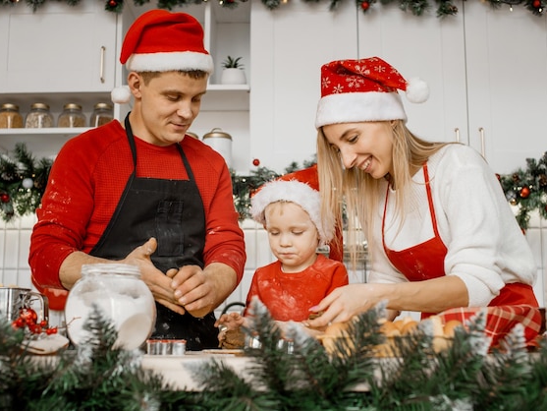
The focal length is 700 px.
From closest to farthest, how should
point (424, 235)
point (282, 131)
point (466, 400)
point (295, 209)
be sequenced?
point (466, 400) < point (424, 235) < point (295, 209) < point (282, 131)

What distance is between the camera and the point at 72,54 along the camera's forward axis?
11.0ft

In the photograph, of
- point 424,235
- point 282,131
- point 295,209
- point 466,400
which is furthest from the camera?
point 282,131

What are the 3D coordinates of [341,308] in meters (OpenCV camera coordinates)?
(0.11, 0.17, 1.13)

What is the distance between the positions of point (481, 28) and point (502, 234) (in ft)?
6.87

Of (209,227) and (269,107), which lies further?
(269,107)

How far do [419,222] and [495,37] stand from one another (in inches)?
79.1

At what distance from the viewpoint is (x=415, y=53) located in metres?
3.31

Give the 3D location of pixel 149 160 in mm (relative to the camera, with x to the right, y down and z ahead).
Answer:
(-321, -116, 1816)

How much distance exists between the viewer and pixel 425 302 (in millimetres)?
1285

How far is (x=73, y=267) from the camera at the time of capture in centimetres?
148

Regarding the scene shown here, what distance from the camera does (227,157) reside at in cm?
321

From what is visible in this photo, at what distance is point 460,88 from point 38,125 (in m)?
2.00

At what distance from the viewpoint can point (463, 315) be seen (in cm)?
103

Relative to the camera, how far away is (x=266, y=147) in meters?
3.24

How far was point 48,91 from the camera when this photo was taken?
130 inches

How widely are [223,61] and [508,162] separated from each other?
4.88 feet

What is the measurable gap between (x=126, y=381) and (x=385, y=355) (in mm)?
284

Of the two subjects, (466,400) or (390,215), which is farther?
(390,215)

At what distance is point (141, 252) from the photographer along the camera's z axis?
1.39 meters

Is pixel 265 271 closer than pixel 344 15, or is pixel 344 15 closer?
pixel 265 271

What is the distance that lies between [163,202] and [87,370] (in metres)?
1.06

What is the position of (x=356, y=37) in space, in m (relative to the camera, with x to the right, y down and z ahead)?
(0.40, -0.80, 3.33)
